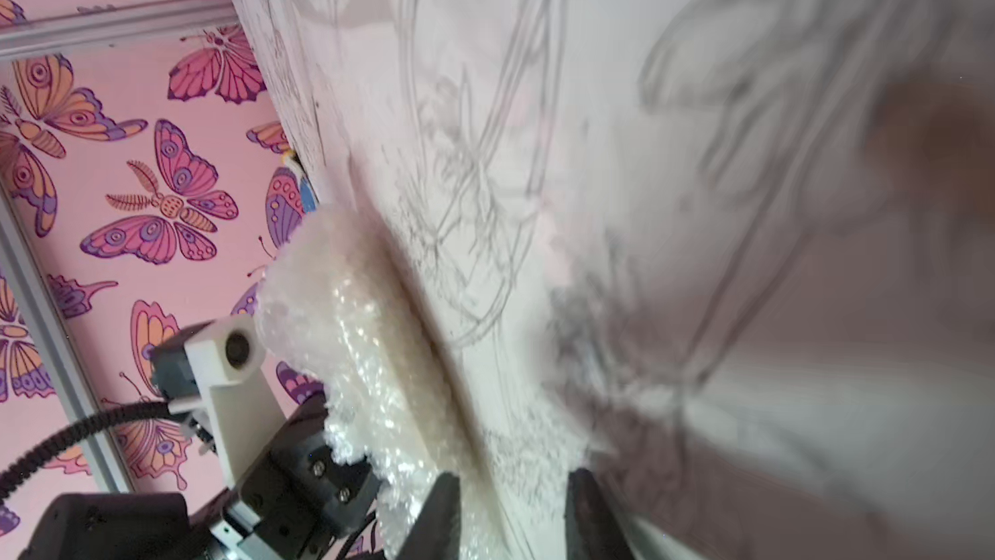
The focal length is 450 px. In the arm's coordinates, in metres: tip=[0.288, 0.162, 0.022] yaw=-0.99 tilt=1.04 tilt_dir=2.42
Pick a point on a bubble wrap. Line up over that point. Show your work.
Bubble wrap: pixel (336, 320)
Spot straight below the gripper: (575, 459)
Gap right in the image ~ -0.115 m
Gap up in the image ~ -0.049 m (measured parallel to the ground, though from here the point appears above the landing spot)
Image right, in the arm's axes = (cos(yaw), sin(yaw)) = (cos(-0.99), sin(-0.99)) = (0.549, -0.836)
Image up, in the arm's axes = (-sin(yaw), cos(yaw)) = (0.836, 0.549)
Move = gap right * image right + gap up * image up = -0.115 * (0.549, -0.836) + (-0.049) * (0.836, 0.549) = (-0.104, 0.069) m
Goal = tip + move = (0.288, 0.162) + (-0.104, 0.069) = (0.184, 0.231) m
Distance to move = sqrt((-0.104)**2 + 0.069**2) = 0.125 m
Lined up before moving (within 0.02 m)? 0.125 >= 0.02, so no
